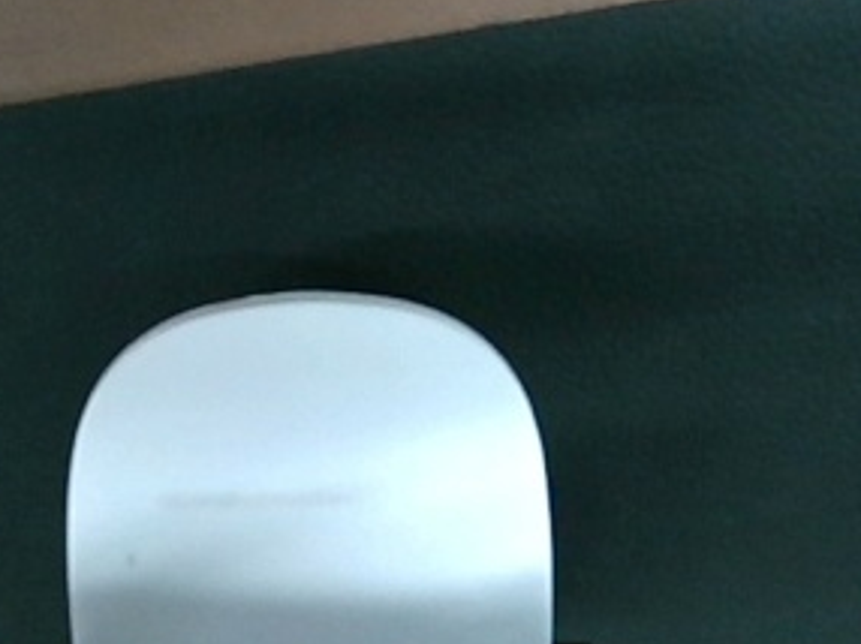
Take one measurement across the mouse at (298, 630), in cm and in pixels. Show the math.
Real span ≈ 6.1 cm
Endpoints: (70, 630), (552, 630)
Span in the image = 552 − 70 = 482 px
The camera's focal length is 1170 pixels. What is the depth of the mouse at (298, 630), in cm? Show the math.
Distance = focal length × real span ÷ span in the image = 1170 × 6.1 ÷ 482 = 14.8 cm
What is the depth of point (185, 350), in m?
0.14
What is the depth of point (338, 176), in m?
0.15
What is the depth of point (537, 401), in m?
0.17
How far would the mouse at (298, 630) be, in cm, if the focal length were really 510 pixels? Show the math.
Distance = focal length × real span ÷ span in the image = 510 × 6.1 ÷ 482 = 6.5 cm
